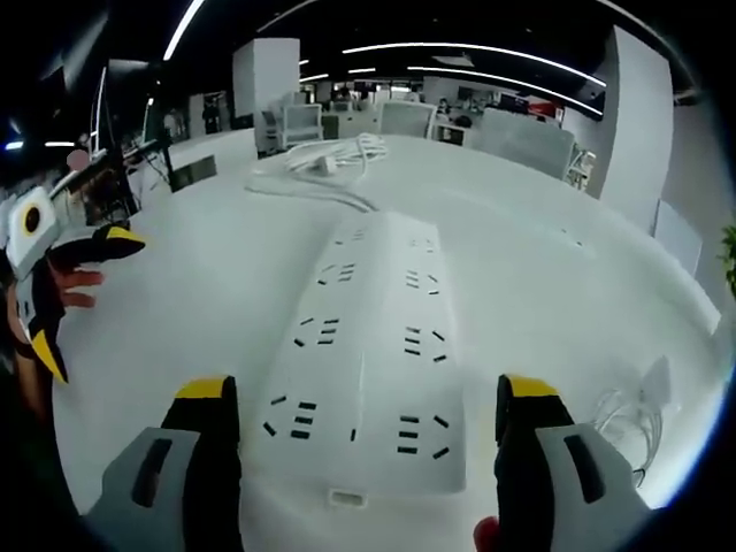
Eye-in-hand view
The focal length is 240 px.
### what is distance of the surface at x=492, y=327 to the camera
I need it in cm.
around 15.1 cm

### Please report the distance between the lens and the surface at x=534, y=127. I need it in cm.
around 71.3 cm

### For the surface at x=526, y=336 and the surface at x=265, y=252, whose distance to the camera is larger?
the surface at x=265, y=252

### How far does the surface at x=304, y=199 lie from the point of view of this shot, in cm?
around 31.9 cm

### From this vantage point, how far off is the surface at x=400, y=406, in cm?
around 8.3 cm

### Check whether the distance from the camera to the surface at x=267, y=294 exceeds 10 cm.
yep

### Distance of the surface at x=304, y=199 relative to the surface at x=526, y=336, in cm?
around 30.5 cm

